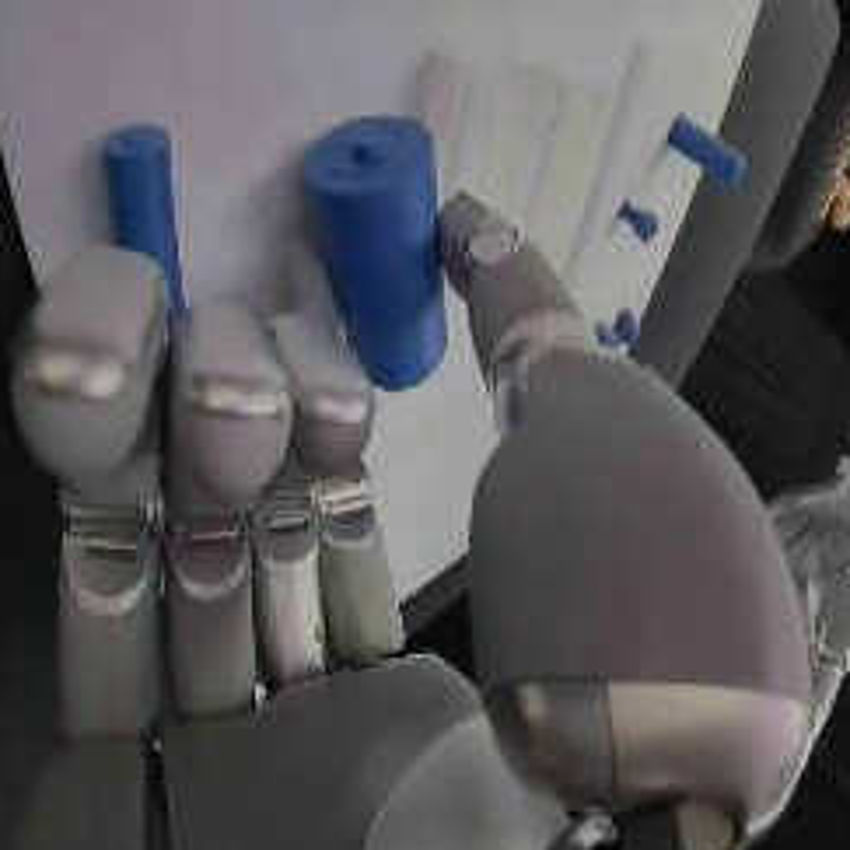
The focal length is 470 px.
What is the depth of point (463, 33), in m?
0.12
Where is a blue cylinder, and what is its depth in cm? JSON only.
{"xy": [372, 190], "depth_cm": 10.3}
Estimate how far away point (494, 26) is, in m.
0.12
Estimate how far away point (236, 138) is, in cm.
10.2
